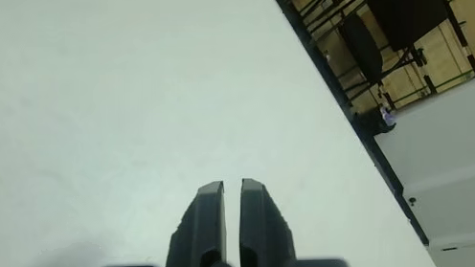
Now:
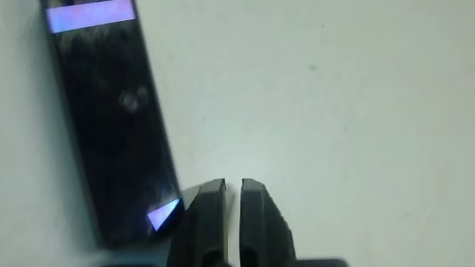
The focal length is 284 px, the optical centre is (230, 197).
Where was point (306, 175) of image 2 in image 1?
out of view
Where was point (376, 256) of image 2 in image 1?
out of view
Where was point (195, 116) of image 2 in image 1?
out of view
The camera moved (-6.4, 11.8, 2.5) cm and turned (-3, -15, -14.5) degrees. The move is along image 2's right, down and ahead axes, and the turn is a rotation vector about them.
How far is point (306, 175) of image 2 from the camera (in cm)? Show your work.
Match in image 1: out of view, so can't triangulate
Depth by eye ≈ 14.6 cm
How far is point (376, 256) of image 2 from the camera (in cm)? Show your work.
Match in image 1: out of view, so can't triangulate
Depth by eye ≈ 16.8 cm
